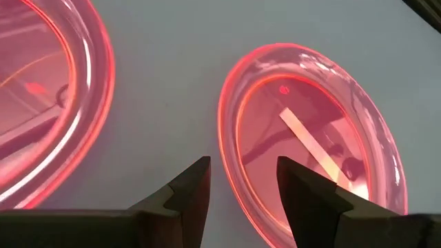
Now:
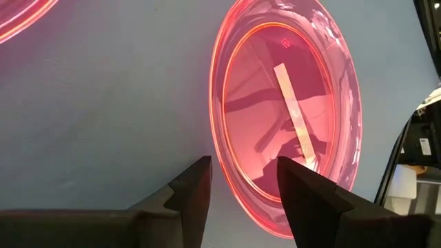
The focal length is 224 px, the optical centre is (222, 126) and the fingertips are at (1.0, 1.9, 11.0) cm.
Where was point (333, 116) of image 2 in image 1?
[358, 138]
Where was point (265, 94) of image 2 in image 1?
[277, 137]
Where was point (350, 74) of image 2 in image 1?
[359, 94]
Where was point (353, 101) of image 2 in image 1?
[373, 119]
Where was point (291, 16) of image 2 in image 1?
[276, 68]
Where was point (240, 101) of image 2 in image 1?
[256, 150]
